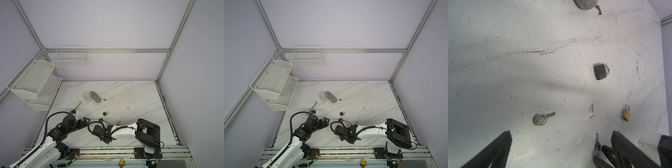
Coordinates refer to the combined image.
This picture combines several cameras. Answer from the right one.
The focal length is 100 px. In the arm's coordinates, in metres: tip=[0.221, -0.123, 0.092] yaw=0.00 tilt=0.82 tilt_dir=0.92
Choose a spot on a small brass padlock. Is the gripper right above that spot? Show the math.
Small brass padlock: at (626, 114)
Going straight down, the gripper lands at: (534, 122)
Gap right in the picture ≈ 0.264 m
Gap up in the picture ≈ -0.011 m (measured in the arm's xy plane; from this camera angle, the point appears above the landing spot)
Picture right, in the arm's axes = (cos(yaw), sin(yaw)) = (cos(0.00), sin(0.00)) = (1.000, 0.000)
Picture up, in the arm's axes = (-sin(yaw), cos(yaw)) = (0.000, 1.000)
Move = gap right × picture right + gap up × picture up = 0.264 × (1.000, 0.000) + (-0.011) × (0.000, 1.000) = (0.264, -0.011) m
Target = tip + move = (0.221, -0.123) + (0.264, -0.011) = (0.485, -0.134) m
Distance to move = √(0.264² + (-0.011)²) = 0.264 m
Lined up (within 0.02 m)? 0.264 ≥ 0.02, so no
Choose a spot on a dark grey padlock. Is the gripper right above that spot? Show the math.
Dark grey padlock: at (600, 71)
Going straight down, the gripper lands at: (534, 122)
Gap right in the picture ≈ 0.148 m
Gap up in the picture ≈ 0.091 m
Picture right, in the arm's axes = (cos(yaw), sin(yaw)) = (cos(0.00), sin(0.00)) = (1.000, 0.000)
Picture up, in the arm's axes = (-sin(yaw), cos(yaw)) = (0.000, 1.000)
Move = gap right × picture right + gap up × picture up = 0.148 × (1.000, 0.000) + 0.091 × (0.000, 1.000) = (0.148, 0.091) m
Target = tip + move = (0.221, -0.123) + (0.148, 0.091) = (0.369, -0.032) m
Distance to move = √(0.148² + 0.091²) = 0.174 m
Lined up (within 0.02 m)? 0.174 ≥ 0.02, so no
